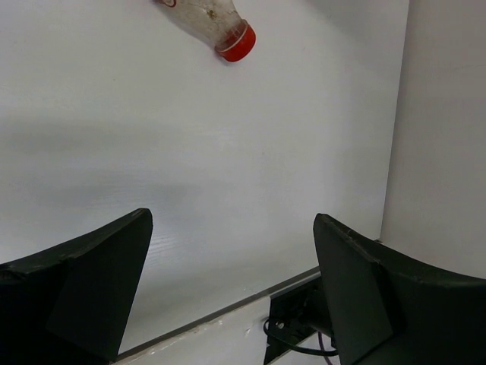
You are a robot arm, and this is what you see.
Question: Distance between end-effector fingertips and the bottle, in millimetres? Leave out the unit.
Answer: 200

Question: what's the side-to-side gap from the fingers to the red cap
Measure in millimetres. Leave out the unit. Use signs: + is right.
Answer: 3

